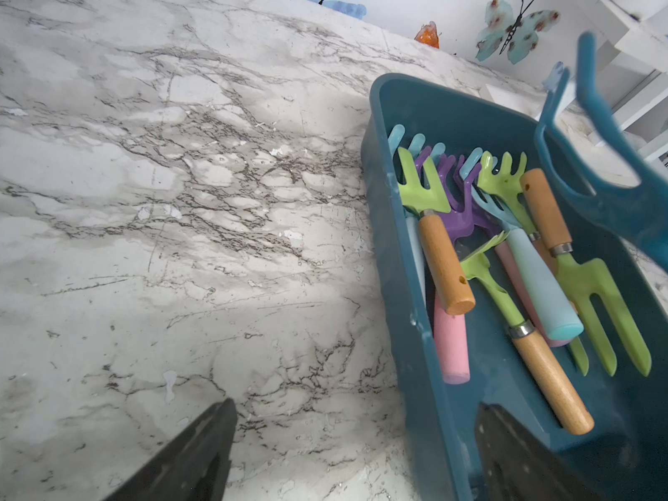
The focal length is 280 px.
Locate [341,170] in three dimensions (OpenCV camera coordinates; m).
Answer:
(0.009, -0.074, 0.282)

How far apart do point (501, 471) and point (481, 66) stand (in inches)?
25.17

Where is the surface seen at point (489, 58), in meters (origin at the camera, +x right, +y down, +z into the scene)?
(0.310, -0.356, 0.541)

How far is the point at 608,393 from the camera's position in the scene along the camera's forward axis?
0.24 metres

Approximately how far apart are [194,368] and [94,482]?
0.192 ft

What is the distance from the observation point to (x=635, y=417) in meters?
0.22

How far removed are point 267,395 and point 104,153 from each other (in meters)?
0.20

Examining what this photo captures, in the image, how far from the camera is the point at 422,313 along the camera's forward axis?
148 millimetres

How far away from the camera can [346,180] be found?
0.28 m

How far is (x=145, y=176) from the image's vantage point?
22.1 centimetres

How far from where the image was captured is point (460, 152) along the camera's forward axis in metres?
0.33

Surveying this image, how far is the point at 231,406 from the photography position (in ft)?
0.32

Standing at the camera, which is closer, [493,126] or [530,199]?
[530,199]

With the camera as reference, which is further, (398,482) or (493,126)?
(493,126)

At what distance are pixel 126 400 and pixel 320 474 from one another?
0.11 metres

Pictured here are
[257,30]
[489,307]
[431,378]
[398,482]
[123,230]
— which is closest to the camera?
[431,378]

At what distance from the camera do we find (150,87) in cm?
26.2
